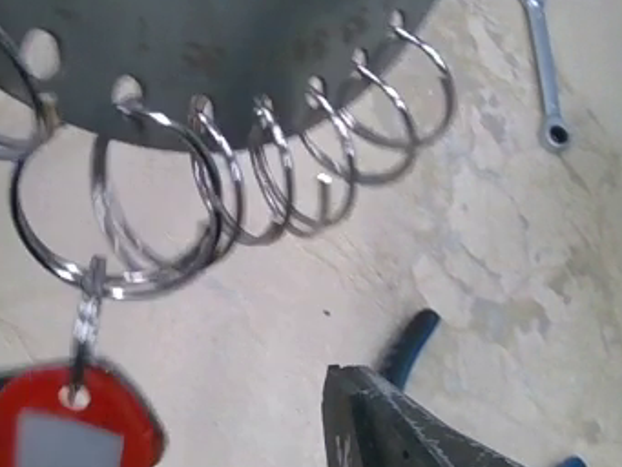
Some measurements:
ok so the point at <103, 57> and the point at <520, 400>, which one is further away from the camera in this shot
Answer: the point at <520, 400>
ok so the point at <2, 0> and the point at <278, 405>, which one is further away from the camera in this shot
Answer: the point at <278, 405>
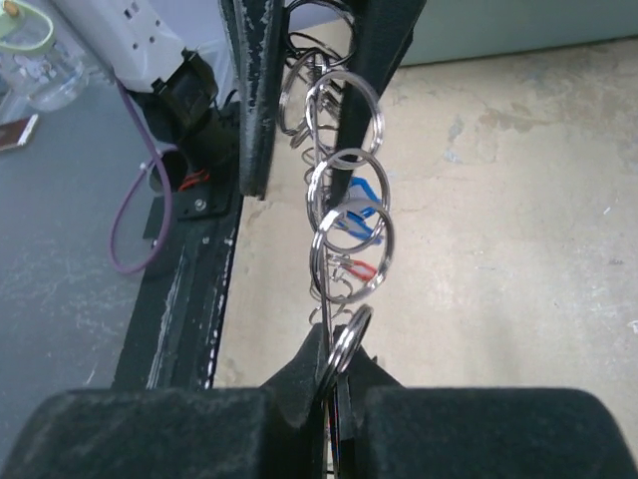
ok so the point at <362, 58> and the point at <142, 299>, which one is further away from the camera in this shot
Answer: the point at <142, 299>
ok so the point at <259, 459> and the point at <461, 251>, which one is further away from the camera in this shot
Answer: the point at <461, 251>
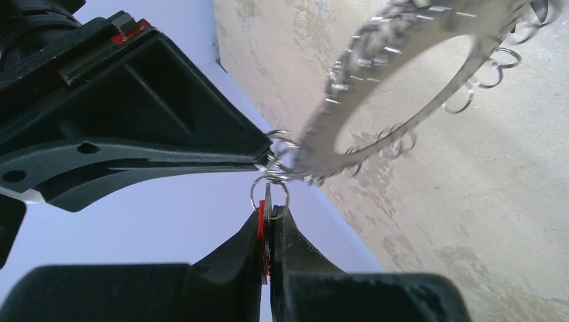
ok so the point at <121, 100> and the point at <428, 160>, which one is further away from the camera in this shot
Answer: the point at <428, 160>
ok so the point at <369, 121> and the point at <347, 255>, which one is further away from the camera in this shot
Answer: the point at <347, 255>
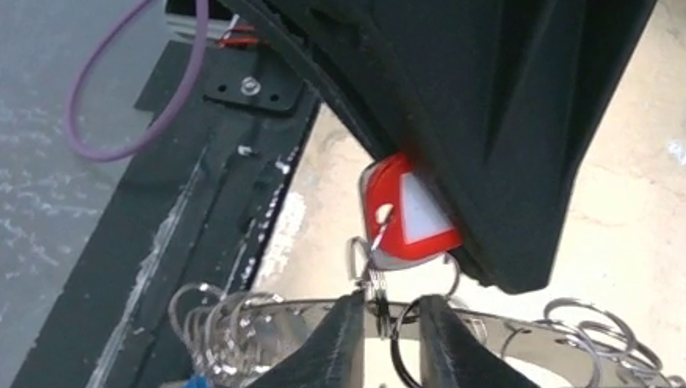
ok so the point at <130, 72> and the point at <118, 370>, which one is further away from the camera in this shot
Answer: the point at <130, 72>
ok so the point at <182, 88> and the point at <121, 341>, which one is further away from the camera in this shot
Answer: the point at <182, 88>
